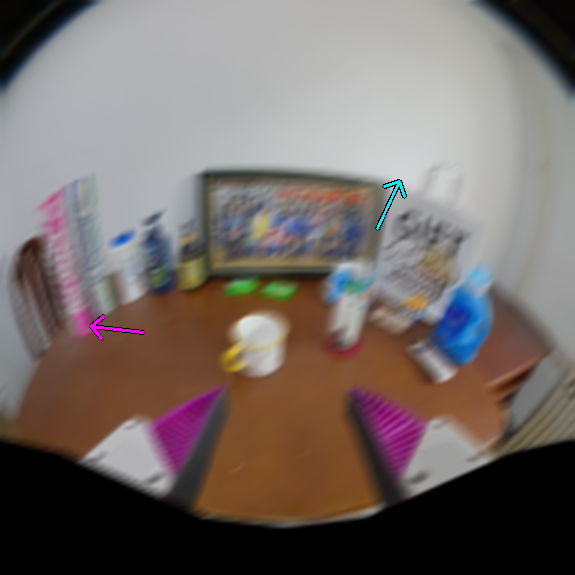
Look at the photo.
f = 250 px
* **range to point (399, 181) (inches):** 32.0
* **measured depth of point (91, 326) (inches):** 20.5
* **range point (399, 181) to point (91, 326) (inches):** 43.2
